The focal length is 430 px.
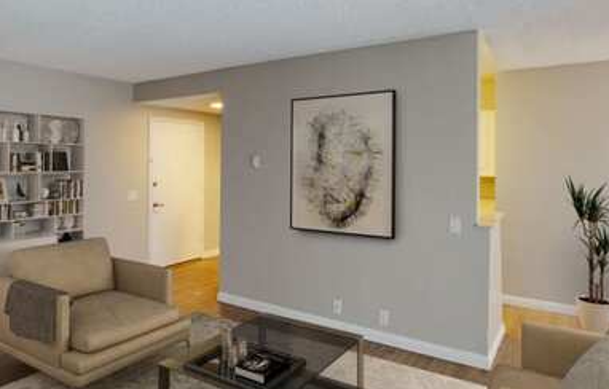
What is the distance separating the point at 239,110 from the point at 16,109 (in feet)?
7.36

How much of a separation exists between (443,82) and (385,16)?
0.74 metres

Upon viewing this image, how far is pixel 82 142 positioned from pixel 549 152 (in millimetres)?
5103

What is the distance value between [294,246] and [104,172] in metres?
2.62

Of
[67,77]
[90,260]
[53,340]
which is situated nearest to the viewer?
[53,340]

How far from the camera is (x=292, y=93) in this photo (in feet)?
13.6

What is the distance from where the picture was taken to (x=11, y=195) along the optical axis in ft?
14.8

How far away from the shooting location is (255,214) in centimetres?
443

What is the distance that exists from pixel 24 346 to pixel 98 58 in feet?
8.85

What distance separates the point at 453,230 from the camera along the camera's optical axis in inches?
133

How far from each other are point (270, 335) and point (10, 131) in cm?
352

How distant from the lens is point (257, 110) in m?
4.39

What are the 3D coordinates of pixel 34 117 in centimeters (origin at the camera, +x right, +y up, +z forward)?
(-284, 81, 455)

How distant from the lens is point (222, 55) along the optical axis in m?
4.06

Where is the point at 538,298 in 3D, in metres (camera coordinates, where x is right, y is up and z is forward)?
(2.49, -1.11, 4.60)

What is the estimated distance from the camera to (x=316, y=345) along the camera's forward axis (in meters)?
2.59

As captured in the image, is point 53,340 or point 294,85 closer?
point 53,340

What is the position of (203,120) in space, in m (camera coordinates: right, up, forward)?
(-1.54, 1.12, 6.61)

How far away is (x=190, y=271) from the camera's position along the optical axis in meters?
5.96

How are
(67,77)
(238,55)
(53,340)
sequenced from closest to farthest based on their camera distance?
(53,340) → (238,55) → (67,77)

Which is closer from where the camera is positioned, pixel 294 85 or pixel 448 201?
pixel 448 201

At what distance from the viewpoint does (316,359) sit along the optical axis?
95.0 inches

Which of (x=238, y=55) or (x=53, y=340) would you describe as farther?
(x=238, y=55)
